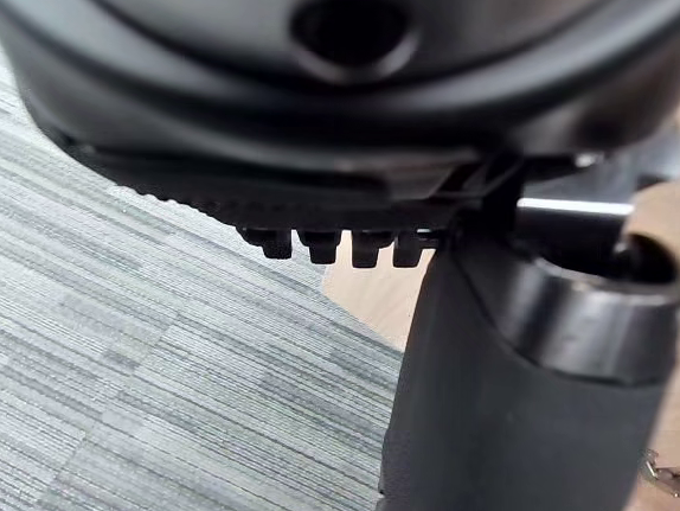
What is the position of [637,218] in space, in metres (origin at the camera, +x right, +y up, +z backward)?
(0.199, 0.024, -0.232)

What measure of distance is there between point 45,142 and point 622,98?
0.780 metres

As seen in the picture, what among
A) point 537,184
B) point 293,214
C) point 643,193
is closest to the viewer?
point 537,184

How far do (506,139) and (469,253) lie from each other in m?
0.018

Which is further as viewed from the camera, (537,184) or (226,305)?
(226,305)

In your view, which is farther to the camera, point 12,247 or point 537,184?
point 12,247

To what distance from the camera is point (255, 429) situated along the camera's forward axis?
455 millimetres

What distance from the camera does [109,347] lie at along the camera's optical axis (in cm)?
47.0

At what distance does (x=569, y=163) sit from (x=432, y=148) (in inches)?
0.77

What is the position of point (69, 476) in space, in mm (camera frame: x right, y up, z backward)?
(-314, -255, -397)

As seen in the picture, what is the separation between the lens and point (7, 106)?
2.042 feet

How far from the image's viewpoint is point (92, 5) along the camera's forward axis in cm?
4.1

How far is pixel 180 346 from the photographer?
488 millimetres

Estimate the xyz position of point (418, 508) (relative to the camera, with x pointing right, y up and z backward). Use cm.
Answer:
(1.5, -4.9, -6.5)

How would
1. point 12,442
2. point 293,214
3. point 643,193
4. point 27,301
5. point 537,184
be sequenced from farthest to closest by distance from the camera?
point 27,301 > point 12,442 > point 643,193 > point 293,214 > point 537,184

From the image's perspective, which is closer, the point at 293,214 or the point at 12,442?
the point at 293,214

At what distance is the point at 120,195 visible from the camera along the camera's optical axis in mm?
582

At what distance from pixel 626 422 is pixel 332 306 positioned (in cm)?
52.0

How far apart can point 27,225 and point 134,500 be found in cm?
41.5

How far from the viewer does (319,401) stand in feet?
1.598

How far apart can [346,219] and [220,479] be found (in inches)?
18.62

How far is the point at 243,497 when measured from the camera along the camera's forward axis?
417 mm

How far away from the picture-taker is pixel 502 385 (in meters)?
0.050
